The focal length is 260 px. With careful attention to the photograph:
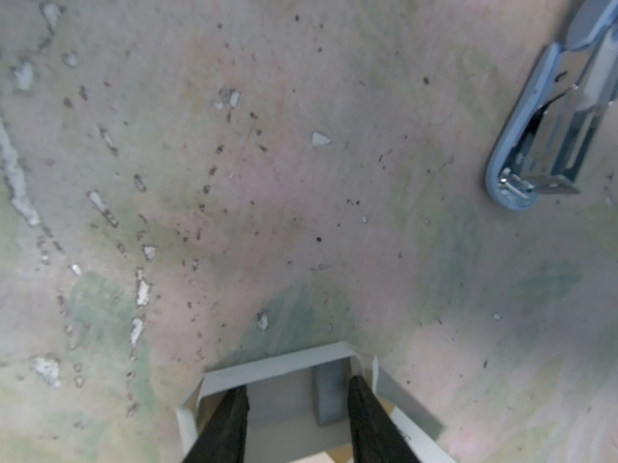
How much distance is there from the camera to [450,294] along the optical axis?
117mm

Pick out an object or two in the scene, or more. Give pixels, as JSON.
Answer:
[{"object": "grey staple strip", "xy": [329, 396]}]

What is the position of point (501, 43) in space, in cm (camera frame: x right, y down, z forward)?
(7.2, -6.7, 10.6)

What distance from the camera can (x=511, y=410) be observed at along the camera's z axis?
141 mm

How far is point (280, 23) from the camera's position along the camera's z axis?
0.08 meters

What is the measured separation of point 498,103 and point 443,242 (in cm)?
5.5

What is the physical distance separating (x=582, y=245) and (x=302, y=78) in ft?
0.51

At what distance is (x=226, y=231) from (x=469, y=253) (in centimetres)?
10.1

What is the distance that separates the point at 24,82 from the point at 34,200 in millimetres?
28

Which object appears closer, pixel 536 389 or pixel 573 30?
pixel 573 30

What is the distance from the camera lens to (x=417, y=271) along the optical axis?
110 millimetres

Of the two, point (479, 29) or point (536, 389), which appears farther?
point (536, 389)

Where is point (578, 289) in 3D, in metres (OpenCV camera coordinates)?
(0.138, 0.028, 0.142)

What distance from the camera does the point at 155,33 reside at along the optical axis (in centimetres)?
7.2

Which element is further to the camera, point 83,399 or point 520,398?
point 520,398

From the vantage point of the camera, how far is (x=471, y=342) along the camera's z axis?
0.12 metres

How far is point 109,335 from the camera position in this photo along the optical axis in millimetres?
79

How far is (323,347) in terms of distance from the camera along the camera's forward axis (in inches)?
3.93
